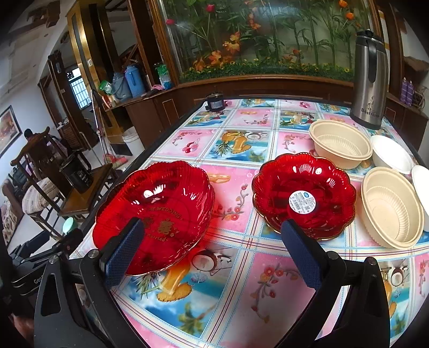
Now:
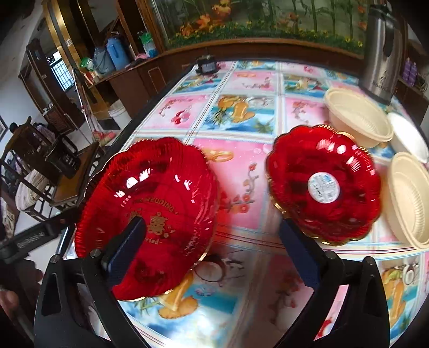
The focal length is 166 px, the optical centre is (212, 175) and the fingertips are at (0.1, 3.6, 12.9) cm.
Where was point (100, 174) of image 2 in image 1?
[122, 185]
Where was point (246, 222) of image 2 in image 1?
[235, 227]
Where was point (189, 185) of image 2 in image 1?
[194, 198]
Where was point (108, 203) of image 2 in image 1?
[124, 210]
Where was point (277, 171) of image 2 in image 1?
[262, 189]
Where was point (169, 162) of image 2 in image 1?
[179, 181]
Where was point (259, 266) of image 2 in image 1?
[244, 260]
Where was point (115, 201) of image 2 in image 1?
[132, 209]
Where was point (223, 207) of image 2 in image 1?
[219, 216]
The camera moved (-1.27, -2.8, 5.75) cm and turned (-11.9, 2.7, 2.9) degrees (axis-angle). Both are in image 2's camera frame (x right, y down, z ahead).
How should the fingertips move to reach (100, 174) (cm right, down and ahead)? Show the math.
In image 1: (122, 185)
Lens distortion: too large to triangulate
Depth ≈ 21.2 cm
Right of the camera ≈ -17.0 cm
Down from the camera ≈ -0.2 cm
From the fingertips = (right, down, depth) - fingertips = (-17.0, -0.2, 21.2) - (0.1, 3.6, 12.9) = (-17.1, -3.8, 8.3) cm
Is that point where the fingertips would close? no
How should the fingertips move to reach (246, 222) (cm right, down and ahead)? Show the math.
In image 1: (235, 227)
Lens distortion: small
With the camera's turn undone = (235, 227) rotated by (11.9, -2.7, -2.9) degrees = (228, 190)
Shift in y = 190 - 222 = -32 px
Pixels from centre = 190 - 175 = 15 px
Depth = (focal length · move down - pixels from centre · move ahead) / shift = (166 · (-2.8) - 15 · 5.75) / (-32) = (-464.8 - 86.25) / (-32) = -551.05 / (-32) = 17.2 cm
Right of the camera ≈ 3.7 cm
Down from the camera ≈ 5.1 cm
From the fingertips = (right, down, depth) - fingertips = (3.7, 5.1, 17.2) - (0.1, 3.6, 12.9) = (3.6, 1.5, 4.3) cm
Is that point where the fingertips would close? no
